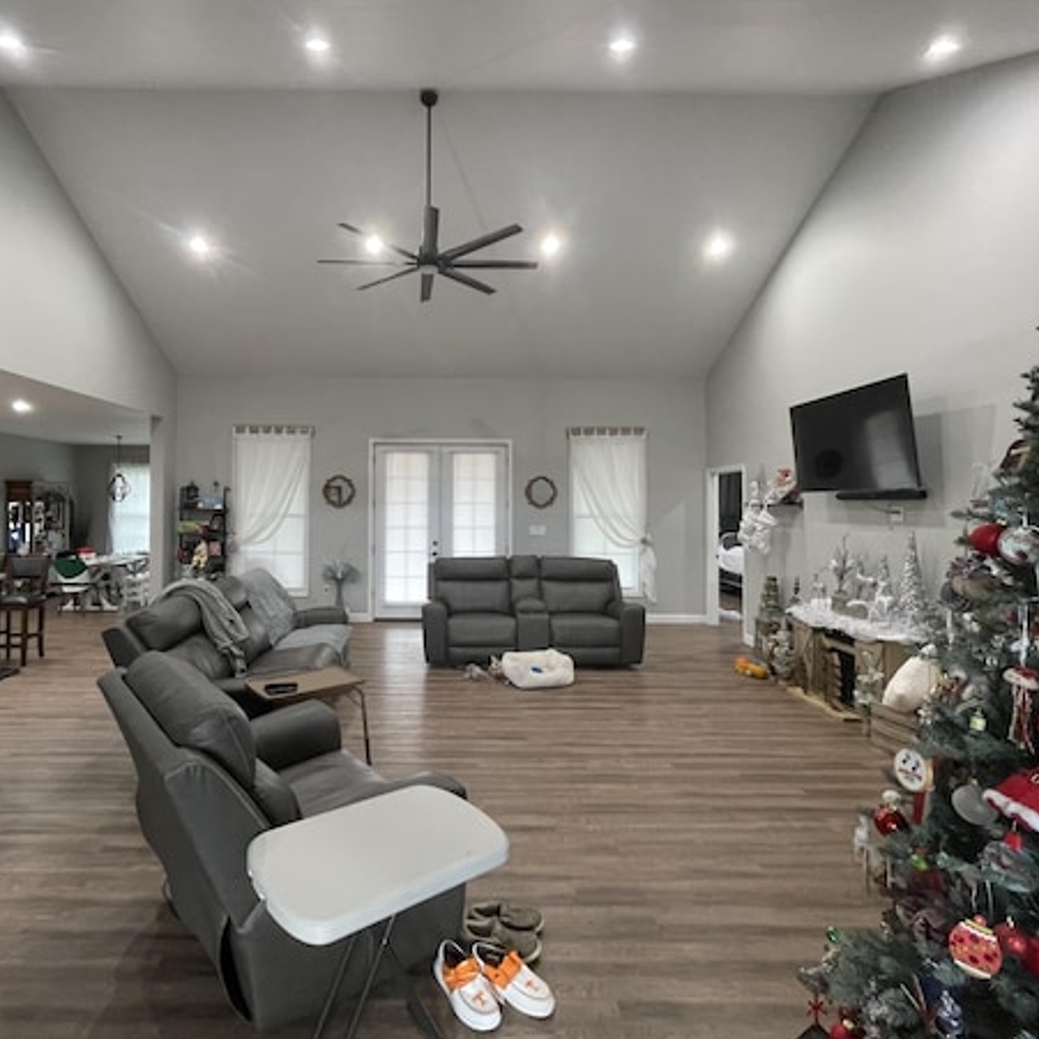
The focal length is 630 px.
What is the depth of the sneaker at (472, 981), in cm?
179.5
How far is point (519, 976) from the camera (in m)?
1.835
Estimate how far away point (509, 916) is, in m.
2.102
